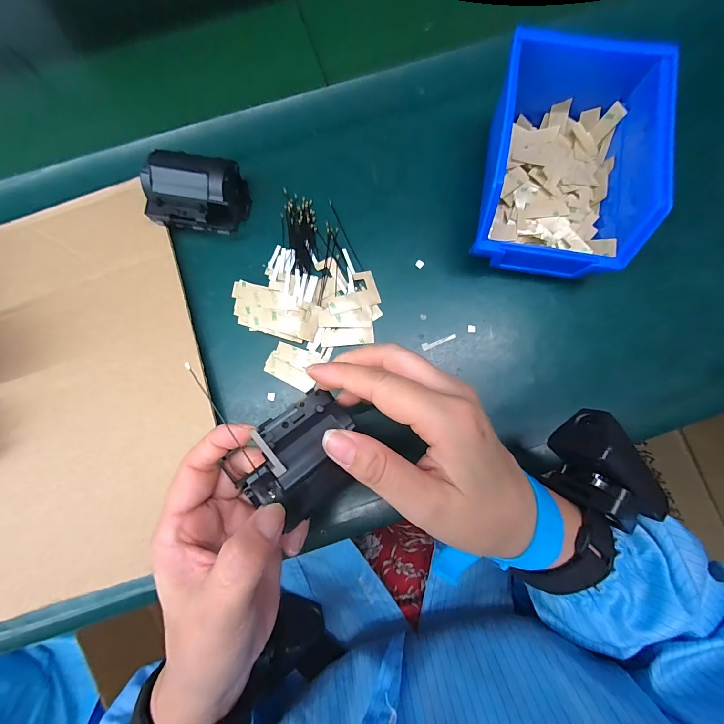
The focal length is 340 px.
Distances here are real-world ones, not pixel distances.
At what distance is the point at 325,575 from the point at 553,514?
24.5 cm

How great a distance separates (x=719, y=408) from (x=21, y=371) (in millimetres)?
531

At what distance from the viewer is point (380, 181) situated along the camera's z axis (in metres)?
0.289

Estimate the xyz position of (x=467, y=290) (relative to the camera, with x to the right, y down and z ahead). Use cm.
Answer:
(8.6, -5.8, 27.8)

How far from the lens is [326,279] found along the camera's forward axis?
28.1 centimetres

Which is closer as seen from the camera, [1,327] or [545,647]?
[545,647]

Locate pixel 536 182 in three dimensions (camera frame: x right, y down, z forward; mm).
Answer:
(136, -140, 268)

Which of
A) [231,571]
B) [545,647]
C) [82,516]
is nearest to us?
[231,571]

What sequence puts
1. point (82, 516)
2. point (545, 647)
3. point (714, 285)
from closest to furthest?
point (545, 647) → point (82, 516) → point (714, 285)

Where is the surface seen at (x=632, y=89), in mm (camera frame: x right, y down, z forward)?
(197, -199, 250)

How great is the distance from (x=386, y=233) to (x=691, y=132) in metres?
0.289

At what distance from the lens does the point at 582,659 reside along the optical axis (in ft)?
0.659

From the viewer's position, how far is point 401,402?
0.153 m

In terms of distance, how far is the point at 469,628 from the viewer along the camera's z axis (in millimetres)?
244

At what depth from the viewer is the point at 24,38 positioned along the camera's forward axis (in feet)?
1.320

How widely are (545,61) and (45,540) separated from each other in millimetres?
509

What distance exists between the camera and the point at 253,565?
0.145 m

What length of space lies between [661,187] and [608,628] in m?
0.261

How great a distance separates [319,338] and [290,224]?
10.0cm

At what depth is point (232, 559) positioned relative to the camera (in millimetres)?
143

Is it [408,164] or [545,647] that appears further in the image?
[408,164]

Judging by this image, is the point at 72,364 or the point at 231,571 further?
the point at 72,364

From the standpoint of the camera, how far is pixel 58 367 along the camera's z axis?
0.878 feet
